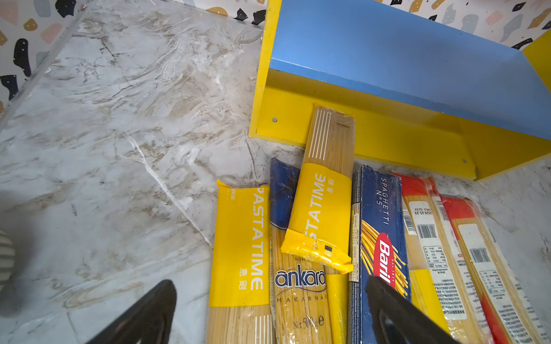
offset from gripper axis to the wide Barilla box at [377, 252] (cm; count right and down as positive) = [14.0, 10.2]
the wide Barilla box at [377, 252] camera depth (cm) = 25.1
